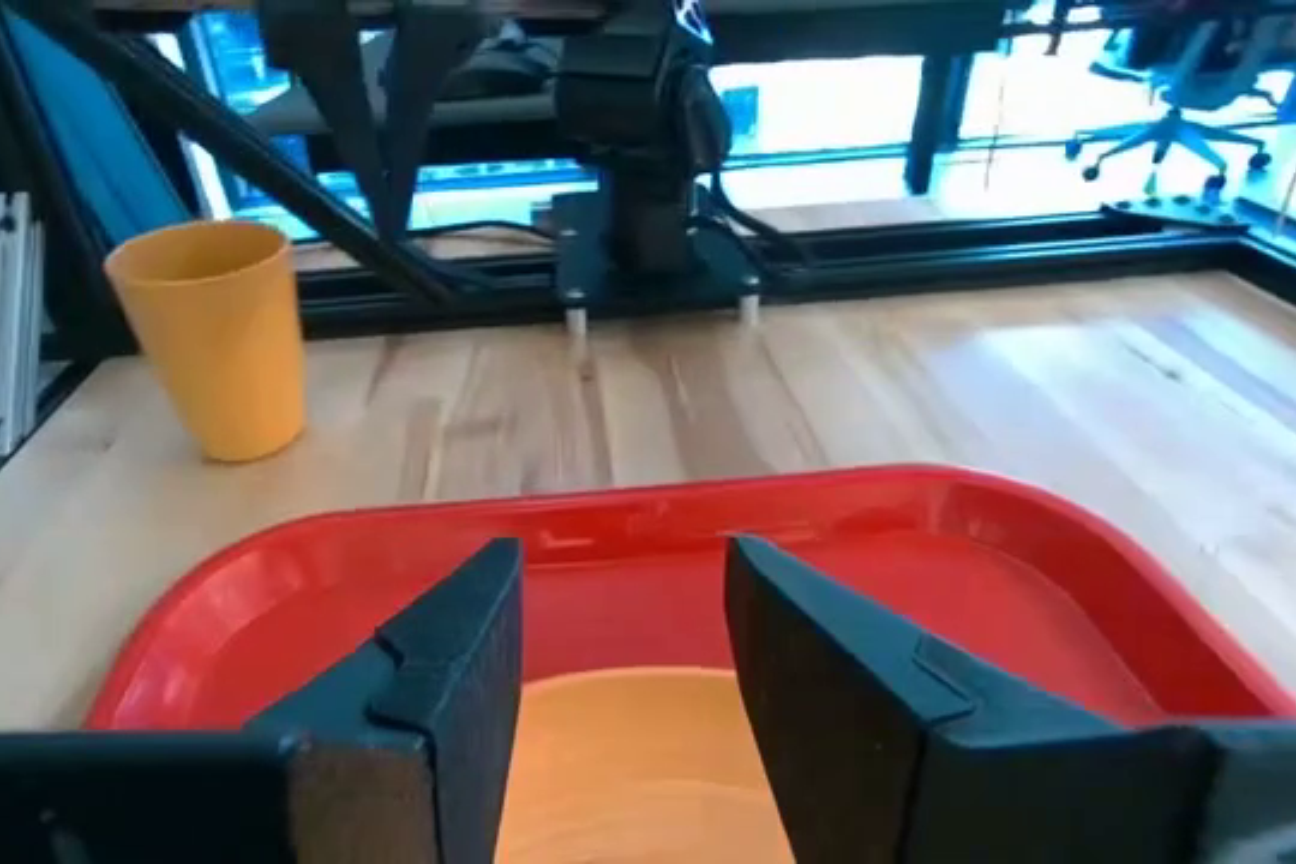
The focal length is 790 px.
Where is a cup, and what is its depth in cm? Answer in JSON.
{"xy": [217, 334], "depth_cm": 36.2}
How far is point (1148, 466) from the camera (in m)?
0.339
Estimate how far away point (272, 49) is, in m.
0.248
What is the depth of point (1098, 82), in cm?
294.2
